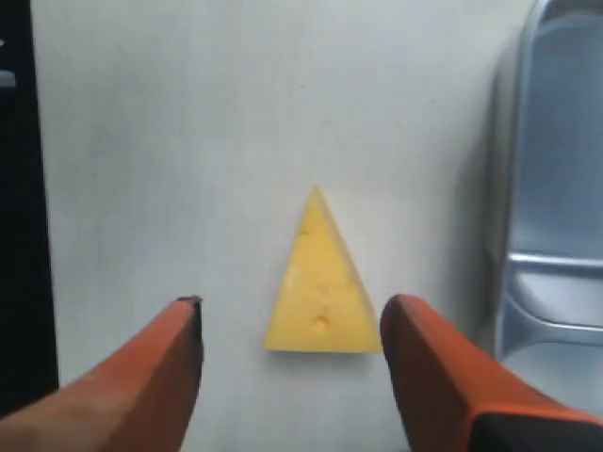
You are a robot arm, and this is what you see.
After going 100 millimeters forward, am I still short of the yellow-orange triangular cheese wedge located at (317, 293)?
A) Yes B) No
B
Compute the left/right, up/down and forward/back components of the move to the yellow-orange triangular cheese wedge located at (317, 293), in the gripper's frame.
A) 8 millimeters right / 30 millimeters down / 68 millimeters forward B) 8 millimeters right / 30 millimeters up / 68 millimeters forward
A
